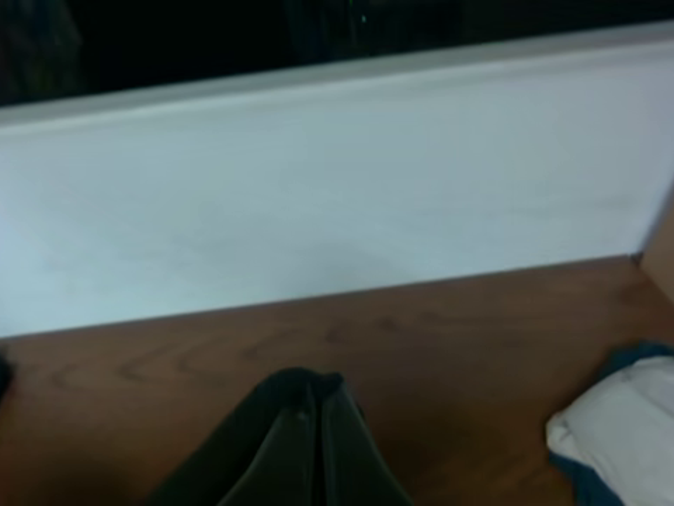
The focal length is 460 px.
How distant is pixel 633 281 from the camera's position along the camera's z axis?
78.0 cm

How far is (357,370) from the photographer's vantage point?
0.684 m

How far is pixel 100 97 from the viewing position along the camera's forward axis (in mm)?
577

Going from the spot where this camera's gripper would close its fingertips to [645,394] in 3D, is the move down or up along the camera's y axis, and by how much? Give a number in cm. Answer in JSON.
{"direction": "down", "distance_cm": 13.3}

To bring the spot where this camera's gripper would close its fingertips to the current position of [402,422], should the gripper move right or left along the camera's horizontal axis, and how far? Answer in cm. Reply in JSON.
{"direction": "right", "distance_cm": 9.1}

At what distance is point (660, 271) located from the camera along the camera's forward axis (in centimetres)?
77.5

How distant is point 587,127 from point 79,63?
2.300ft

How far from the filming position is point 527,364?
0.674 m

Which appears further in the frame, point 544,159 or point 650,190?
point 650,190

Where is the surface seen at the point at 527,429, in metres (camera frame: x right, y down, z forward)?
(0.247, 0.230, 0.601)

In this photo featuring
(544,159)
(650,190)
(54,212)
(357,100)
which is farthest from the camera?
(650,190)

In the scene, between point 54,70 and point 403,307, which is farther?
point 403,307

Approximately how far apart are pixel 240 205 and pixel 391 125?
0.786 ft

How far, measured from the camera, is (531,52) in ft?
1.921

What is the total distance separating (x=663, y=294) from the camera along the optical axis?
756 mm

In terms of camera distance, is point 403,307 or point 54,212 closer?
point 54,212

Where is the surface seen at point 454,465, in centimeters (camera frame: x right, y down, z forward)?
(14.6, 26.5, 57.2)

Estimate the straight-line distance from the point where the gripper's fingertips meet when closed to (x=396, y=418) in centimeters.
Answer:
56.9

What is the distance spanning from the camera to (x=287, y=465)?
65 mm

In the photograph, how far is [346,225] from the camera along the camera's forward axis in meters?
0.705

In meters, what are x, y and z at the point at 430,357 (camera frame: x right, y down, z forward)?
(0.140, 0.158, 0.694)

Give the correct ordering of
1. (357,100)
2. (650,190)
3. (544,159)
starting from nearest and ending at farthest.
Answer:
(357,100) → (544,159) → (650,190)

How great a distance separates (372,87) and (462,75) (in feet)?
0.378

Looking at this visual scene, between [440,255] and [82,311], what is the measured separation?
0.612 meters

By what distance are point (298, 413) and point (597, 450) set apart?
1.916 ft

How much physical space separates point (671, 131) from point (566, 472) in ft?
1.641

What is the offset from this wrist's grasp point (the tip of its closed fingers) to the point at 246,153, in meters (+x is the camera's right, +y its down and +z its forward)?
(-0.118, -0.167, 0.512)
